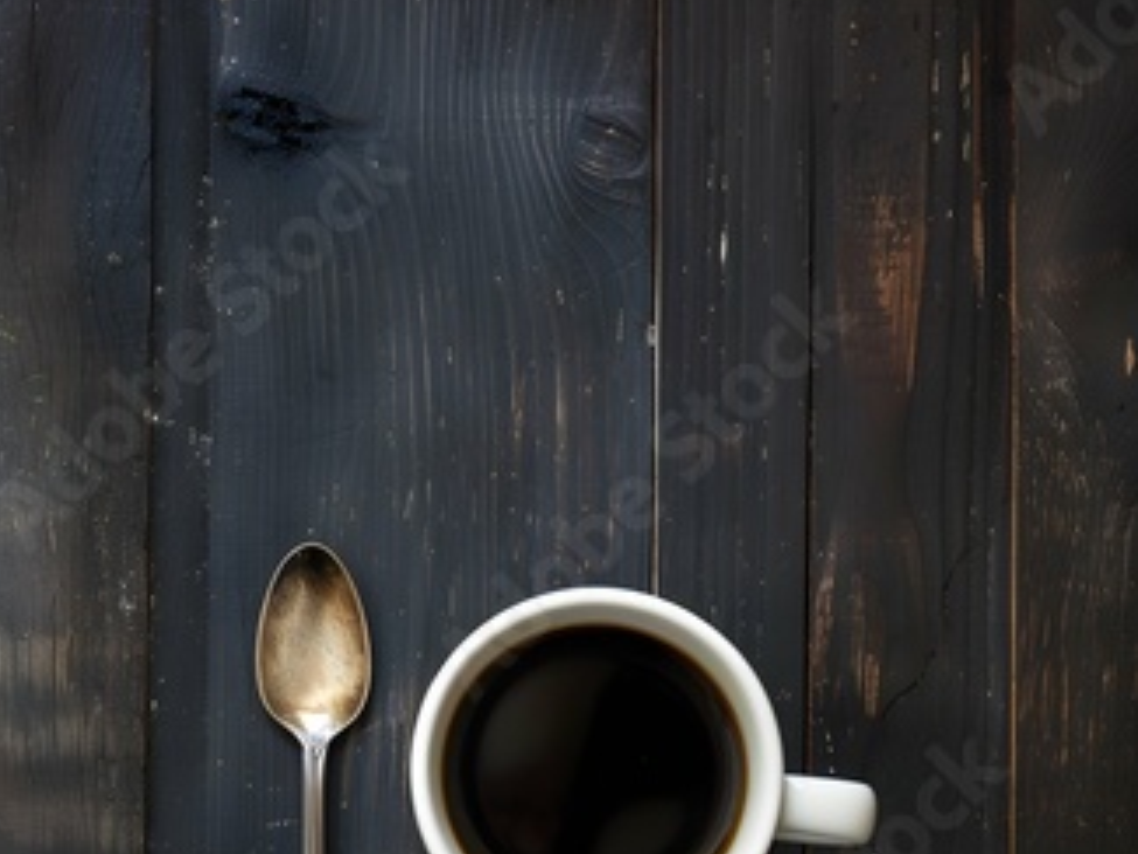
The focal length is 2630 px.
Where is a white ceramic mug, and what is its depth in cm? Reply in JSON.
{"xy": [751, 817], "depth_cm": 56.5}
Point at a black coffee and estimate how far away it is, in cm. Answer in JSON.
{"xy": [593, 775], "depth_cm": 58.6}
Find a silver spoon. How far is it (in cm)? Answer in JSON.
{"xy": [313, 712], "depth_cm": 60.5}
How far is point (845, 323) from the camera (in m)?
0.61
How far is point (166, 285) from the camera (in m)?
0.61
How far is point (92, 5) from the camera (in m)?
0.61
